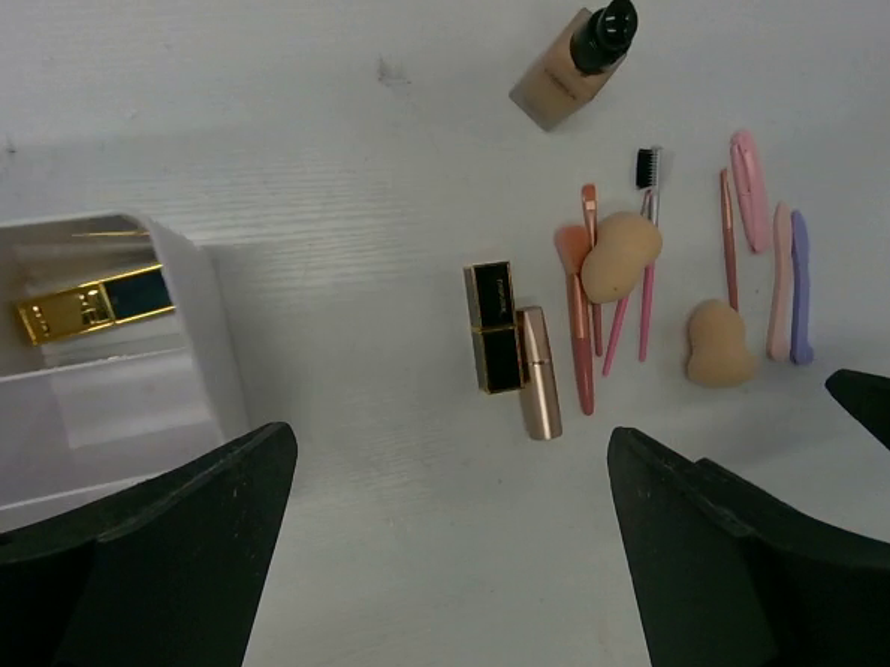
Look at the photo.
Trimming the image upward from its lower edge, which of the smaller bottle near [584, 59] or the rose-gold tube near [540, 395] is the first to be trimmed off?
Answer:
the rose-gold tube
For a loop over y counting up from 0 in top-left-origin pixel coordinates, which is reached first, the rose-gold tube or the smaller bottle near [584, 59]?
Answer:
the smaller bottle
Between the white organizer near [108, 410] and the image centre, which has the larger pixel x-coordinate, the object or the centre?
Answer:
the centre
